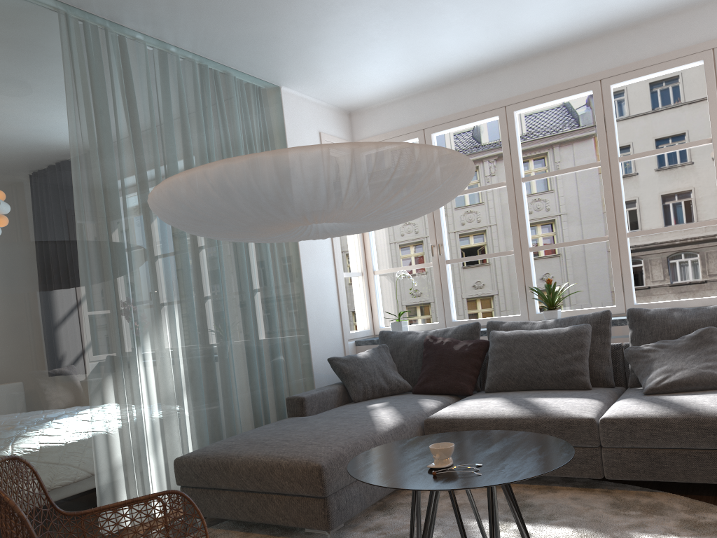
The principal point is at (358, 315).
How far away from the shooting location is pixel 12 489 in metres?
2.05

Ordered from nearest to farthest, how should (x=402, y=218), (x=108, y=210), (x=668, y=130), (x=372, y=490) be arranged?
1. (x=402, y=218)
2. (x=372, y=490)
3. (x=108, y=210)
4. (x=668, y=130)

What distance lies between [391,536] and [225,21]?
2930 mm

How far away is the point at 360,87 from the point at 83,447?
3325 mm

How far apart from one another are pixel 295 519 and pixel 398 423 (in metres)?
0.85

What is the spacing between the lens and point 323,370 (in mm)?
4771

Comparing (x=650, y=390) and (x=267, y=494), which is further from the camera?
(x=650, y=390)

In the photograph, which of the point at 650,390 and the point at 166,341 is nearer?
the point at 650,390

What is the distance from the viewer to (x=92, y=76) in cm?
326

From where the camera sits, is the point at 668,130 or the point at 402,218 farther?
the point at 668,130

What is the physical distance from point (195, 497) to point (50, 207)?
5.28 ft

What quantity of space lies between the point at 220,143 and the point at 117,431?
6.38 feet

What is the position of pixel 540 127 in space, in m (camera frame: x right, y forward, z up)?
(17.14, 58.40, 17.77)

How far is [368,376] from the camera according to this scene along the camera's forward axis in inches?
169

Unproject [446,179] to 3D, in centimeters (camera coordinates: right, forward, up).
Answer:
(35, 249, 55)

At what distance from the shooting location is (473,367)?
4106 millimetres

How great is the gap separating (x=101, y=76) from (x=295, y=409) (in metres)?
2.22

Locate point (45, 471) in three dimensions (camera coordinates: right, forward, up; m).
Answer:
(-1.44, 2.85, -0.72)

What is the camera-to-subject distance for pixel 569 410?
10.6ft

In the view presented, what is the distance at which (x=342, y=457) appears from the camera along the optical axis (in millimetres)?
2880

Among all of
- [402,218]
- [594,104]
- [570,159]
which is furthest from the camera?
[570,159]

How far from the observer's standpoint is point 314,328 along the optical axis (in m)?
4.72

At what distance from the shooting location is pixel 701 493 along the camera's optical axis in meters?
2.98
